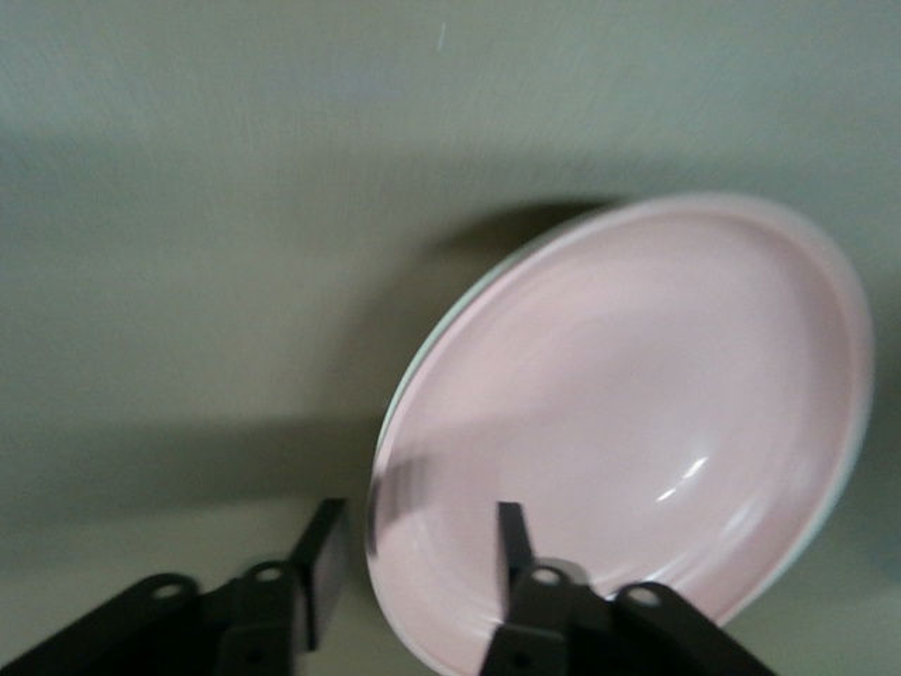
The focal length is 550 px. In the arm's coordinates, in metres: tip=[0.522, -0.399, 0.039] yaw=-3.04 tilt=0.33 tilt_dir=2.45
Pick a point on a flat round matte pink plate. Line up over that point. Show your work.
Flat round matte pink plate: at (634, 407)
Going straight down, the gripper lands at: (412, 519)
Error right in the picture ≈ 0.083 m
Error up in the picture ≈ 0.026 m
Picture right, in the arm's axes = (cos(yaw), sin(yaw)) = (cos(-3.04), sin(-3.04)) = (-0.995, -0.101)
Picture up, in the arm's axes = (-sin(yaw), cos(yaw)) = (0.101, -0.995)
Move = error right × picture right + error up × picture up = 0.083 × (-0.995, -0.101) + 0.026 × (0.101, -0.995) = (-0.080, -0.034) m
Goal = tip + move = (0.522, -0.399) + (-0.080, -0.034) = (0.442, -0.433) m
Length of the move = √((-0.080)² + (-0.034)²) = 0.087 m
Already lined up (within 0.02 m)? 0.087 ≥ 0.02, so no
